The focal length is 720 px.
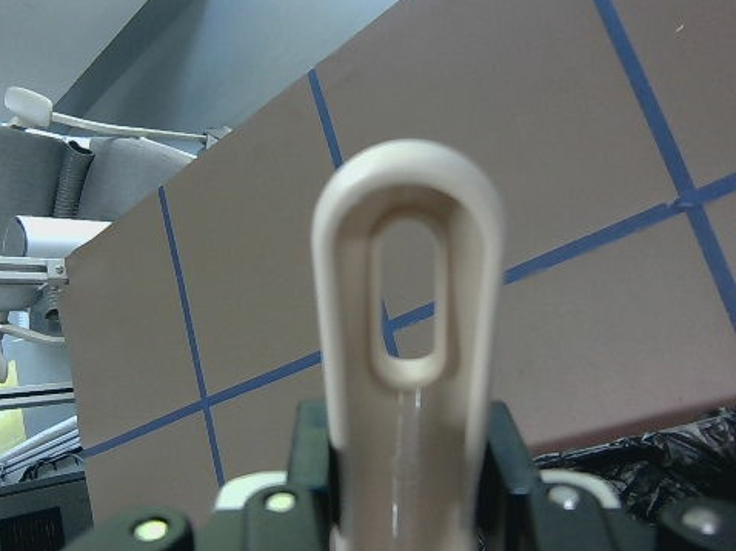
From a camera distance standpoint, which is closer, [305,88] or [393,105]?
[393,105]

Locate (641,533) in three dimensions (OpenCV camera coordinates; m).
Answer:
(0.039, 0.037, 0.105)

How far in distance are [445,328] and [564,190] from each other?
36.7 cm

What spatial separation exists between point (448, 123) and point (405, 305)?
0.460ft

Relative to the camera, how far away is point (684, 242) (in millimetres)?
425

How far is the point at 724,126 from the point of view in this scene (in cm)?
41.2

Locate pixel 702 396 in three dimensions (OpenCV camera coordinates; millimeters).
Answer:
(191, 69, 416)

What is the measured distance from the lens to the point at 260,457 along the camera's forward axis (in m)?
0.650

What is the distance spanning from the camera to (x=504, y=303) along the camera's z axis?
499 millimetres

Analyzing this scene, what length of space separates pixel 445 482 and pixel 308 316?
1.590 ft

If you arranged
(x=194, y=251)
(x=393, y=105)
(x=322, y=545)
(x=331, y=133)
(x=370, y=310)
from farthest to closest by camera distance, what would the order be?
(x=194, y=251) > (x=331, y=133) > (x=393, y=105) > (x=370, y=310) > (x=322, y=545)

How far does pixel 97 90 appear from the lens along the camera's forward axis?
7.461 ft

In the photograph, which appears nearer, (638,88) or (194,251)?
(638,88)

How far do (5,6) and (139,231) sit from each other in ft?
4.773

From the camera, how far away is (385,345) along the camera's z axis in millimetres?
561

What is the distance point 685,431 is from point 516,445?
0.743 ft

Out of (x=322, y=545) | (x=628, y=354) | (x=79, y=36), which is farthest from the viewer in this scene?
(x=79, y=36)

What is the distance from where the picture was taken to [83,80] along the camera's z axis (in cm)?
222.2

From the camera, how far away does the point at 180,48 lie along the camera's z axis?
1.995 meters

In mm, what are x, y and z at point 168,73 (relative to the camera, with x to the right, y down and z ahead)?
(-568, -578, 2029)

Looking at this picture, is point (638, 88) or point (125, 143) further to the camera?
point (125, 143)

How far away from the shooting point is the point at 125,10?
199.1 centimetres

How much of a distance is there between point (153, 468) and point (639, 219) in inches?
21.89
